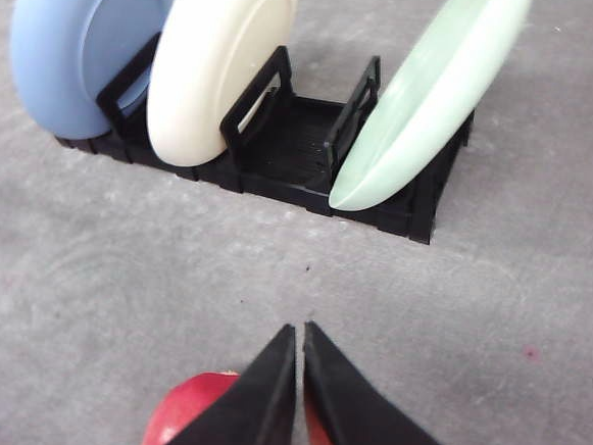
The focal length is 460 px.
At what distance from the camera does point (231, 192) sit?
0.418m

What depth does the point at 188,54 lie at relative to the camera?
11.45 inches

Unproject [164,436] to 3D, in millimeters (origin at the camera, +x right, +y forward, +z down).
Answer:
(-66, 233, 108)

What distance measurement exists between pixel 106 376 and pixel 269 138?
0.247 metres

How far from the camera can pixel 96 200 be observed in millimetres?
444

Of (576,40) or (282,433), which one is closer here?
(282,433)

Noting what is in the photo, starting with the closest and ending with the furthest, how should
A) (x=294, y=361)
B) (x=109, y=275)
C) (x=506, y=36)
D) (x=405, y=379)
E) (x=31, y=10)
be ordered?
(x=294, y=361), (x=506, y=36), (x=405, y=379), (x=31, y=10), (x=109, y=275)

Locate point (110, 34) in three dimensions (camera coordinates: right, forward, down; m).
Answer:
(-0.155, 0.391, -0.157)

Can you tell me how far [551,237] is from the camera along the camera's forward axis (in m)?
0.332

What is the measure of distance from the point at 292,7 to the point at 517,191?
0.233m

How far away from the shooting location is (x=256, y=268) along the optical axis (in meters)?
0.364

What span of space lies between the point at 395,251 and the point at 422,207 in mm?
46

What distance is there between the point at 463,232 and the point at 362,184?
127mm

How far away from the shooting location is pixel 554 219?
0.339m

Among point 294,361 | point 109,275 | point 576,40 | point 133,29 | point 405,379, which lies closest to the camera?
point 294,361

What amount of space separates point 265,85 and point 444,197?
17.6 cm

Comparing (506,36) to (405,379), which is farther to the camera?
(405,379)

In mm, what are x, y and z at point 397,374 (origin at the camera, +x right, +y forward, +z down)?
(65, 295, 97)

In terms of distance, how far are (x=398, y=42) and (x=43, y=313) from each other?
433 millimetres

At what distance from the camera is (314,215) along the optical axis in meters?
0.385

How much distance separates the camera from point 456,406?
0.911ft

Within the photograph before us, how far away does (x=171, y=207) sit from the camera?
420 mm

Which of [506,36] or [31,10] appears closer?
[506,36]
